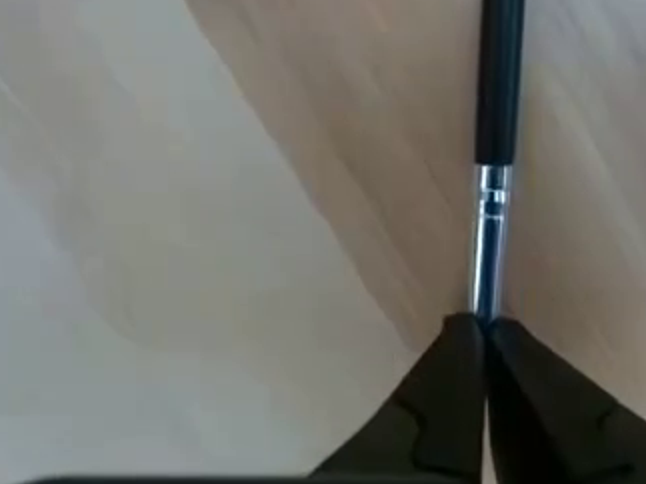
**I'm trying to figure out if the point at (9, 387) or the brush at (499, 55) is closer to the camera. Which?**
brush at (499, 55)

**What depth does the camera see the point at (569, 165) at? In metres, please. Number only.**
0.095

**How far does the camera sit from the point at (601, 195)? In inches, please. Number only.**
3.7

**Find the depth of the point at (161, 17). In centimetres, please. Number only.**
10.4

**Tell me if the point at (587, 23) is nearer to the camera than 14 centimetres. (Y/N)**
Y

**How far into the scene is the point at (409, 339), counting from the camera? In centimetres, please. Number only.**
10.8

